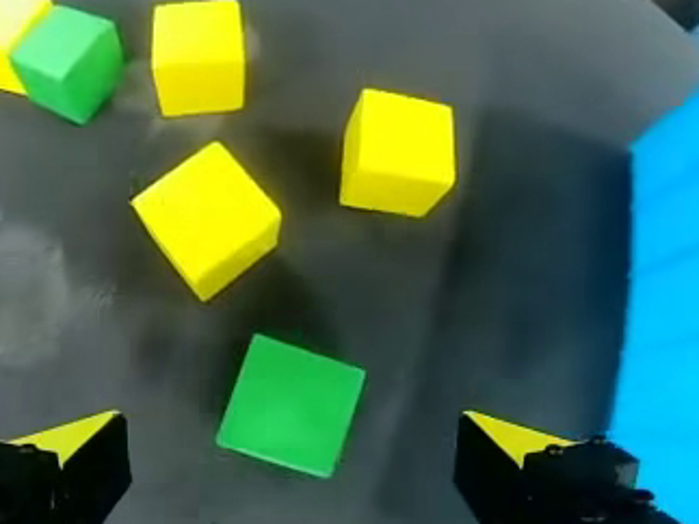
A scanner reads this picture one horizontal line at a time, beginning with the bottom line. Which of the green cube at (291, 405) or the small yellow plastic cube at (200, 37) does it reach first?
a) the green cube
b) the small yellow plastic cube
Answer: a
To hide the small yellow plastic cube at (200, 37), which half of the photo should you cover, the left or right?
a) left
b) right
Answer: a
